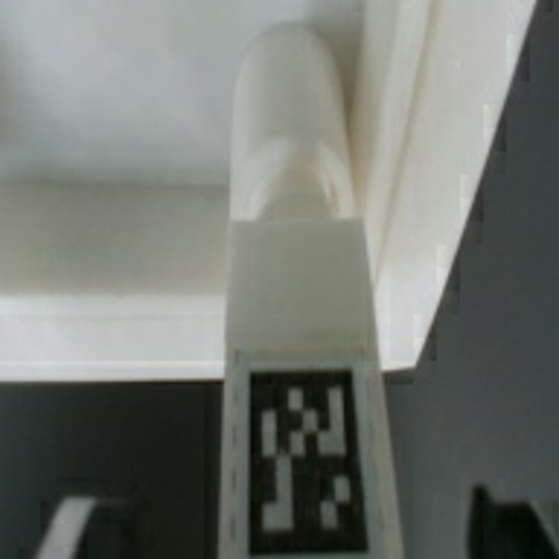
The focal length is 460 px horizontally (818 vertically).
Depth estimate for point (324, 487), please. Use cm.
8.3
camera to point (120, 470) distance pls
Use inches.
9.6
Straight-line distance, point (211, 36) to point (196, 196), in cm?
3.4
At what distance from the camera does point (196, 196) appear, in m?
0.153
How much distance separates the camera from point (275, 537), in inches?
3.2
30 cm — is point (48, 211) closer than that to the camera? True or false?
true
